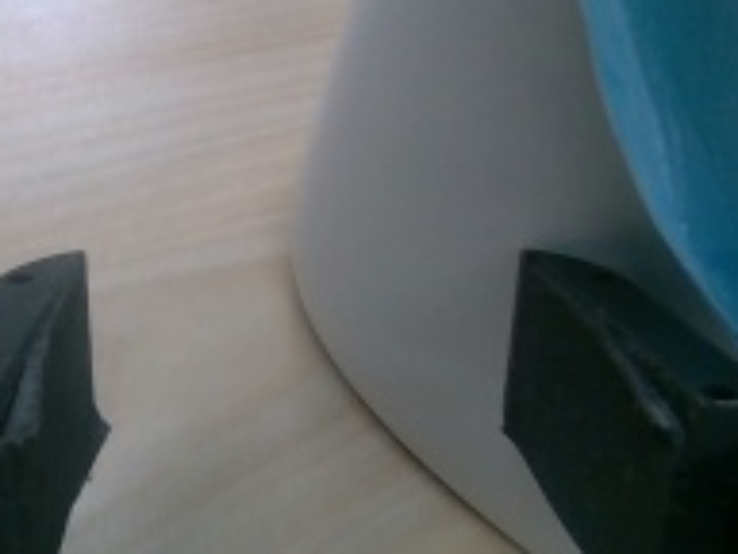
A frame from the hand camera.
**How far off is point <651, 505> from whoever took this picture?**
80 mm.

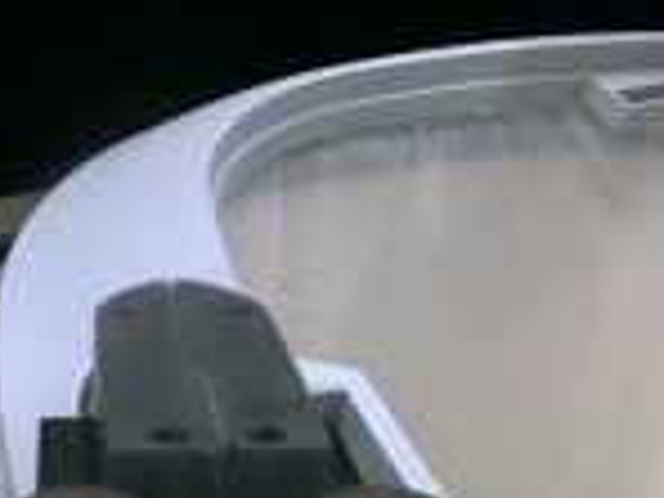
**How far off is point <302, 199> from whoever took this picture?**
212 mm.

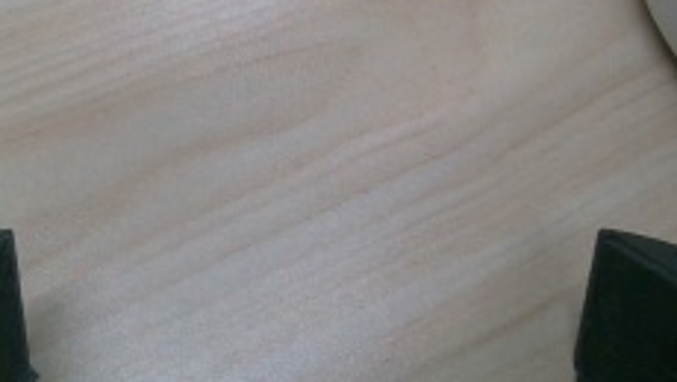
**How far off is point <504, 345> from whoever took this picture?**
120 mm.

